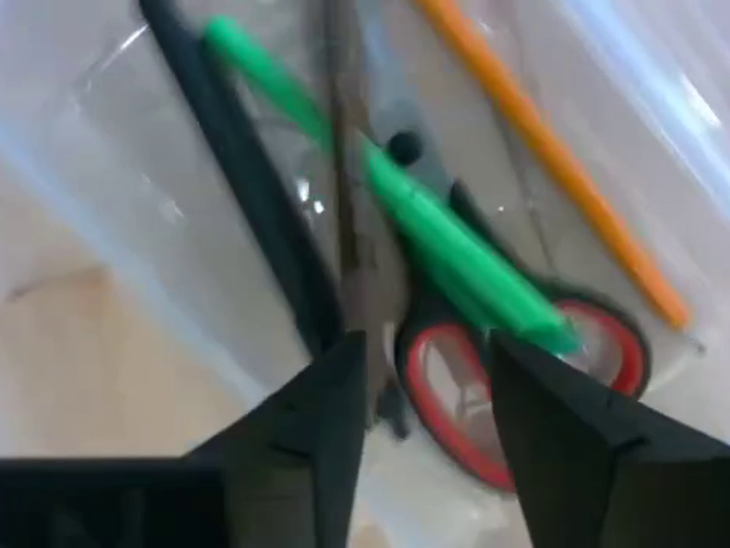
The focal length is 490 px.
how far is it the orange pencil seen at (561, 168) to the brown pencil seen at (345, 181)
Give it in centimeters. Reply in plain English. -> Straight-line distance, the orange pencil seen at (561, 168) to the brown pencil seen at (345, 181): 6.5 cm.
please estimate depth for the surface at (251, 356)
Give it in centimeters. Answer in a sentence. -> The image puts the surface at (251, 356) at a depth of 16.3 cm.
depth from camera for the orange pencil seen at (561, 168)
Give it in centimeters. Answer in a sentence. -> The distance between the lens and the orange pencil seen at (561, 168) is 14.6 cm.
